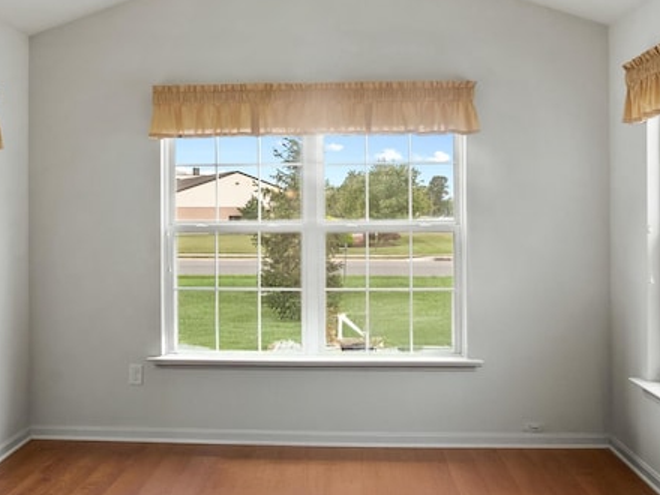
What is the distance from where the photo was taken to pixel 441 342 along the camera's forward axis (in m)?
4.31

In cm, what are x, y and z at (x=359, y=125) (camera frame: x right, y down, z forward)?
(17, -73, 408)

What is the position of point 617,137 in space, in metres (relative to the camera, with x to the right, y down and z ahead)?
(1.67, -0.64, 4.02)

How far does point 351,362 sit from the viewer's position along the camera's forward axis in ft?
13.5

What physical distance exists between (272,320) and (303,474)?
1.02 metres

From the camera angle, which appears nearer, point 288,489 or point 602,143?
point 288,489

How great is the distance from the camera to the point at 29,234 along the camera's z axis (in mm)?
4228

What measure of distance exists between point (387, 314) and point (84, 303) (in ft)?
6.27

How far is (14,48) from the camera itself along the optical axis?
403 cm

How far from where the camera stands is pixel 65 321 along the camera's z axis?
424 cm

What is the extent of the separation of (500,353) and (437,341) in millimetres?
388

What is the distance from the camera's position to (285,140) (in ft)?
14.0

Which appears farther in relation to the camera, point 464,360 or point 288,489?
point 464,360

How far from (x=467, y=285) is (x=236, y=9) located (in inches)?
87.0

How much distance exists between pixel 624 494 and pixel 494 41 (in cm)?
261

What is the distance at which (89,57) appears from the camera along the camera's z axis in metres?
4.19

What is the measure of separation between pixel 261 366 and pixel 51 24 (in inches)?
97.6

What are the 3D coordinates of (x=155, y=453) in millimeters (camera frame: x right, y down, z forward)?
(-1037, 1222, 3995)

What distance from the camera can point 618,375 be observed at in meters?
4.05

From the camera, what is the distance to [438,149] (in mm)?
4243
